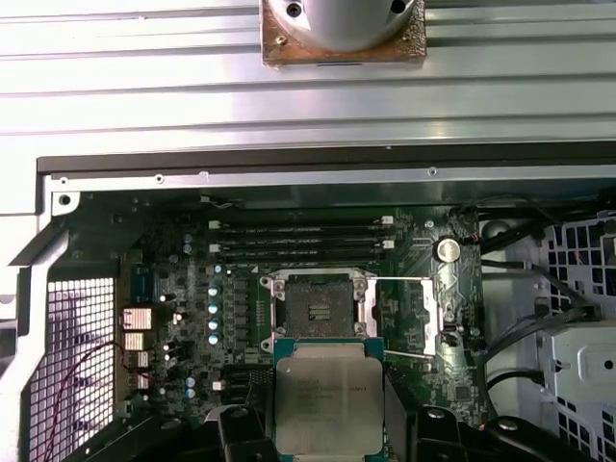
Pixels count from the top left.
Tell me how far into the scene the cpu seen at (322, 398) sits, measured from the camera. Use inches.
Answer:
6.0 inches.
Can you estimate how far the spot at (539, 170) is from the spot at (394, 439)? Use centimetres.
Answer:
14.6 centimetres
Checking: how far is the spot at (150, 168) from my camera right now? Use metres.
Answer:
It's 0.192 metres away.
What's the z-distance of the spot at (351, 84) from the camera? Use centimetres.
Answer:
36.6 centimetres, roughly.
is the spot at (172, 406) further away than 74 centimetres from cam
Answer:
nope
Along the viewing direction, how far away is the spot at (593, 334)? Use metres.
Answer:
0.248 metres, roughly.
